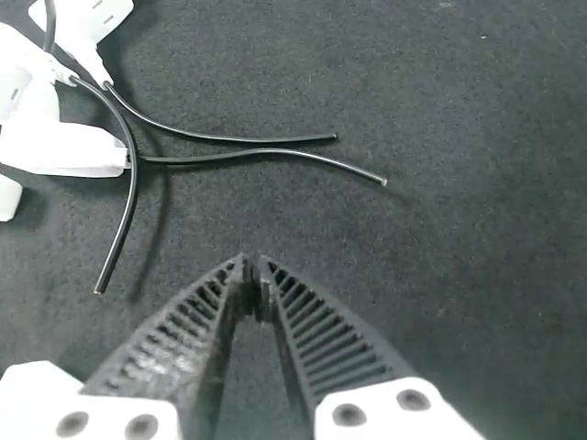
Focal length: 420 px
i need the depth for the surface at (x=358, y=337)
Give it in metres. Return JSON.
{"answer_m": 0.096}
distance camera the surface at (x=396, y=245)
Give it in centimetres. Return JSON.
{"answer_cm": 17.9}
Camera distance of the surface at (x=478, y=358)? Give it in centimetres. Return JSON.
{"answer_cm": 16.0}
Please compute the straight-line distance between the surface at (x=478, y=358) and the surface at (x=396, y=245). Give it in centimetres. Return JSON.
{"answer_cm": 5.3}
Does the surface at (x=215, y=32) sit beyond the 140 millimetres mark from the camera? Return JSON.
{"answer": true}
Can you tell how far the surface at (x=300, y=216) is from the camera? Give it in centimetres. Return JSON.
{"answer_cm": 19.1}
